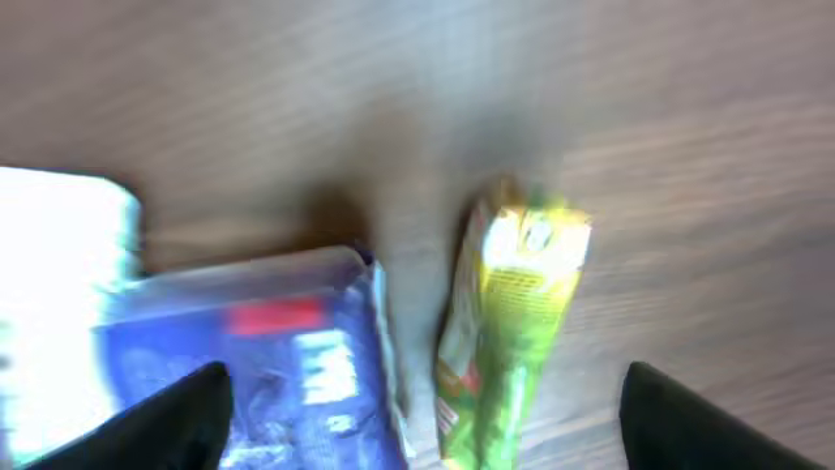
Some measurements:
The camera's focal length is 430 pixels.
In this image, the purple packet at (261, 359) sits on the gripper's left.
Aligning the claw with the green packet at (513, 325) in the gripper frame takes 38 millimetres to the right and 34 millimetres down.
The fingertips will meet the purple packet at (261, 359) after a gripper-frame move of 63 millimetres to the left, 49 millimetres down and 61 millimetres forward.
